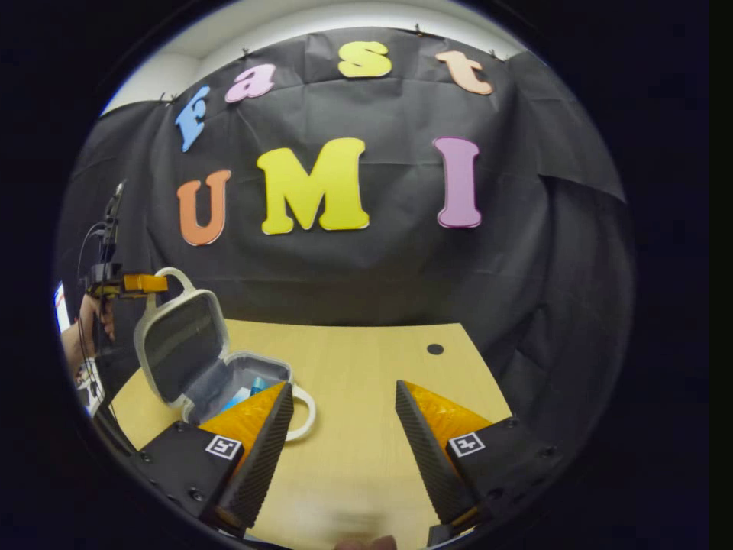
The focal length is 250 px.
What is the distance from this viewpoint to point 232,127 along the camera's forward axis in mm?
662

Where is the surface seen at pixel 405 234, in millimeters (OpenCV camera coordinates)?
(120, -141, 755)

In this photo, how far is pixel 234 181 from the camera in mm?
723

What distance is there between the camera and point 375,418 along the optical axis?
46.4 centimetres

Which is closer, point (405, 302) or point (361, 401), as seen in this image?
point (361, 401)

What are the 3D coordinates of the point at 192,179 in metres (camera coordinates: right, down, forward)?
(-0.637, -0.433, 0.710)

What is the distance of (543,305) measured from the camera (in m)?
0.816

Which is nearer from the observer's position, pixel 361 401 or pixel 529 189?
pixel 361 401

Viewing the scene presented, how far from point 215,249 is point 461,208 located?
861 millimetres

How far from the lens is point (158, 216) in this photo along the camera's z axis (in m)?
0.750

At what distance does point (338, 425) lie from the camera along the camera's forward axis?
0.439m

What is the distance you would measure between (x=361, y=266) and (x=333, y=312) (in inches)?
8.49

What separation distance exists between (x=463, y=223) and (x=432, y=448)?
76.5 cm

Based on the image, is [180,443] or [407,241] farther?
[407,241]

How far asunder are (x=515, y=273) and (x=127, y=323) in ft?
5.053

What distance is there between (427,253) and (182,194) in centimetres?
93.4

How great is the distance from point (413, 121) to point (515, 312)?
0.836 meters

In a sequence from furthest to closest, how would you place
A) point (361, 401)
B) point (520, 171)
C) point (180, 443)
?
point (520, 171) > point (361, 401) > point (180, 443)

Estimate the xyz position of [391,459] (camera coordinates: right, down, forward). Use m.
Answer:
(0.060, 0.390, 0.347)

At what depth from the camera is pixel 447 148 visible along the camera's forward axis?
0.656 metres

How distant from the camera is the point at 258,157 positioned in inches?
27.39

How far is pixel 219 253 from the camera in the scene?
0.806 m

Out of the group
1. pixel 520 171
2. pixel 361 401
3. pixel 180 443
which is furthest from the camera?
pixel 520 171
